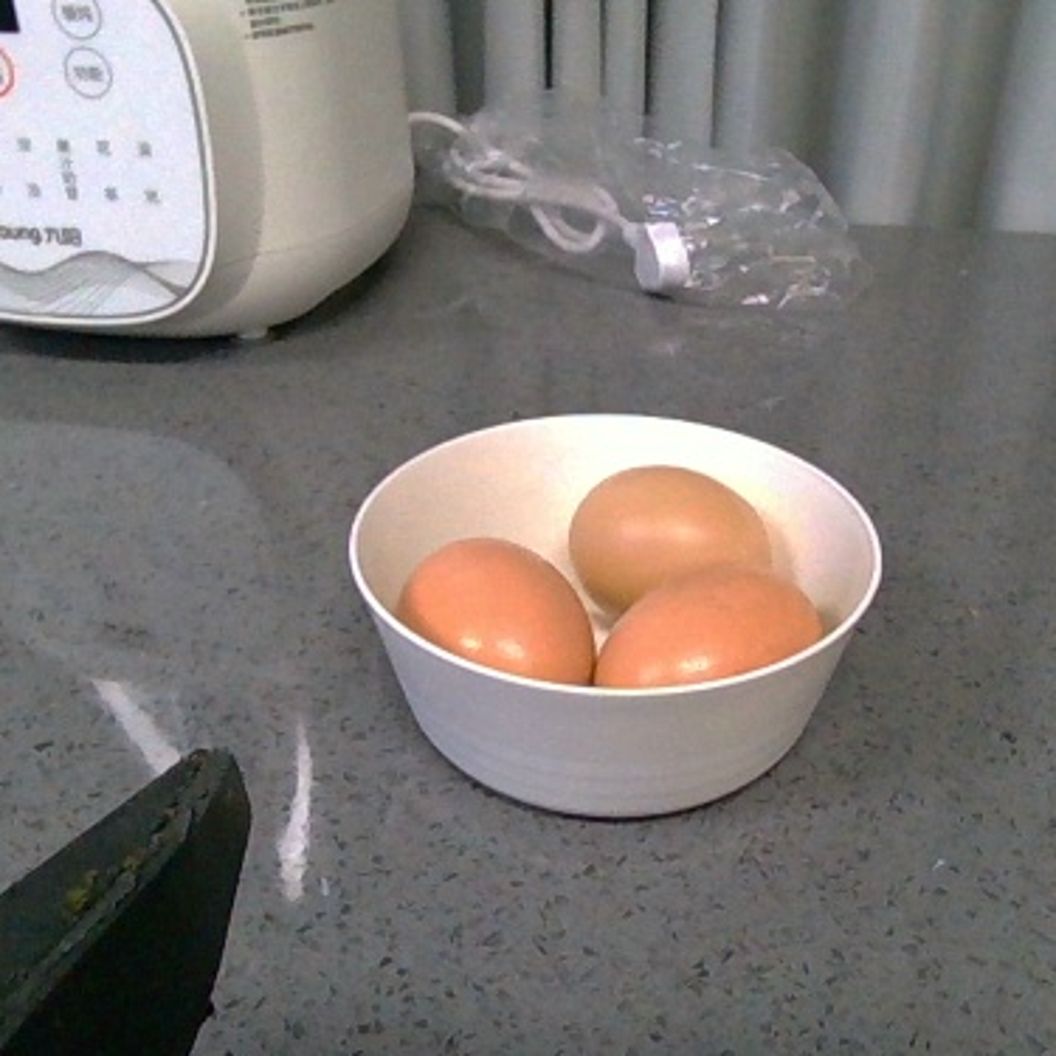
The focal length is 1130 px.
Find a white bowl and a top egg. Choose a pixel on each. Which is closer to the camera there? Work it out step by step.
White bowl: pixel (567, 747), depth ≈ 21.7 cm
Top egg: pixel (654, 522), depth ≈ 27.2 cm
Compare the depths: 21.7 < 27.2
Closer to the camera: white bowl
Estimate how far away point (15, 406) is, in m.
0.41
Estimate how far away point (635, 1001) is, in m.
0.20
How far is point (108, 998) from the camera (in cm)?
7.8
